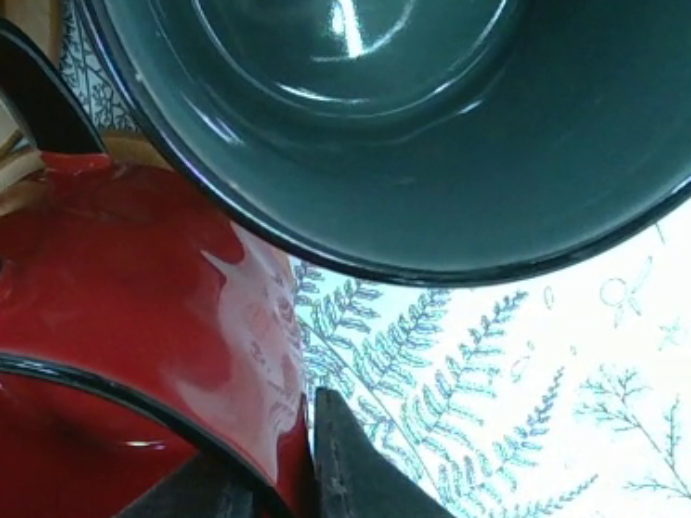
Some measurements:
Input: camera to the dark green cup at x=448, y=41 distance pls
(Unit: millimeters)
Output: 161
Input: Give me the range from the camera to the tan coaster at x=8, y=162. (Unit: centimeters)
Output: 16.3
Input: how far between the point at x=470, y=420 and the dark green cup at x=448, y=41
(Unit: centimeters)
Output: 11.0
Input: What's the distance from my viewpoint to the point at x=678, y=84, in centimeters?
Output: 10.2
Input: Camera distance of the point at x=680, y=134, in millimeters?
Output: 98
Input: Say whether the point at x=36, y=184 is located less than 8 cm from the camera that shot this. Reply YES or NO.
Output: NO
